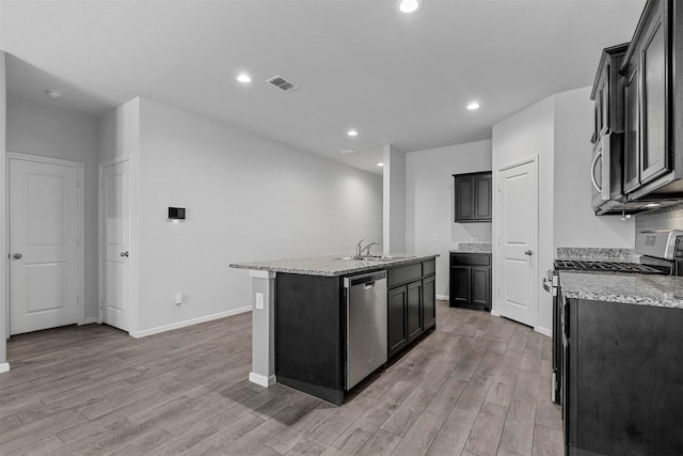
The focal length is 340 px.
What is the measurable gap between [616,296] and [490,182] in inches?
173

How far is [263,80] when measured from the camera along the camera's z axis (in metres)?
3.56

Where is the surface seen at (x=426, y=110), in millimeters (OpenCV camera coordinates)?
(1111, -1537, 4461)

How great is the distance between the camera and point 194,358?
3295 millimetres

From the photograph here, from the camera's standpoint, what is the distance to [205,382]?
2.74m

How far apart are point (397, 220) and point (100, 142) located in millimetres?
4744

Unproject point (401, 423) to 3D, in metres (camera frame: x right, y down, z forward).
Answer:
(0.38, 1.23, 2.14)

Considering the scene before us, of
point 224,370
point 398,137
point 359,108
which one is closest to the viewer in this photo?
point 224,370

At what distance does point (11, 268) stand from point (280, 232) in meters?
3.44

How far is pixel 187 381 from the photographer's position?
2.77 metres

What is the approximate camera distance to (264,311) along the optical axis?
2.71m

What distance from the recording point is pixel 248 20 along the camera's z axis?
2.55m

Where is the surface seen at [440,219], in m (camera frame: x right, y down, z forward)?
(1.81, -0.16, 6.26)

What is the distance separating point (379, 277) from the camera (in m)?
2.82

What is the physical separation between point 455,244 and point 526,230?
1.78 m

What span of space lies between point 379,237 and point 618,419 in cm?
781

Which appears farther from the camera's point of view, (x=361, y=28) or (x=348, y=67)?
(x=348, y=67)

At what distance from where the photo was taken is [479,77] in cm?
351

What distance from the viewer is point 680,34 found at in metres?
1.20

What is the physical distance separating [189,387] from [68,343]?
2130 millimetres

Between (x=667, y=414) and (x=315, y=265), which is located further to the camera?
(x=315, y=265)

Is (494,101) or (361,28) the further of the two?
(494,101)

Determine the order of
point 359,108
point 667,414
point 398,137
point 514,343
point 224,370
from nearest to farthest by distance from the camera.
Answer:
1. point 667,414
2. point 224,370
3. point 514,343
4. point 359,108
5. point 398,137
